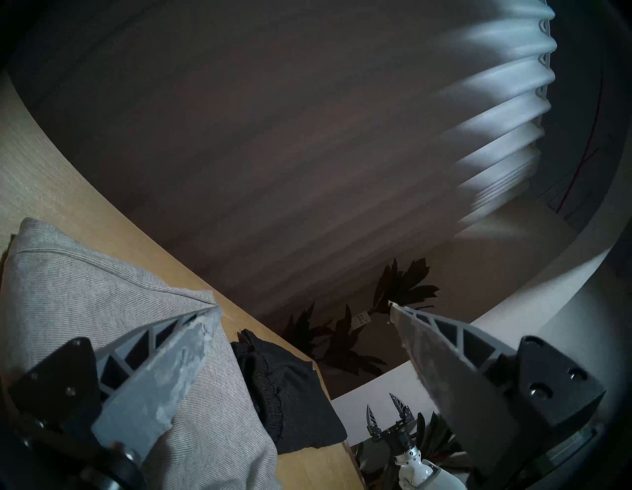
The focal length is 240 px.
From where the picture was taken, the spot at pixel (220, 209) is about 90.5 centimetres away.
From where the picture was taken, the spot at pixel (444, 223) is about 163.4 centimetres away.
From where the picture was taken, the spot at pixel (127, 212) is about 76.8 centimetres away.
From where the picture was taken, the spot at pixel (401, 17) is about 65.8 centimetres away.
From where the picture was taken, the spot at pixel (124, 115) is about 57.3 centimetres away.
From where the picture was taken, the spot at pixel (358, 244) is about 140.1 centimetres away.
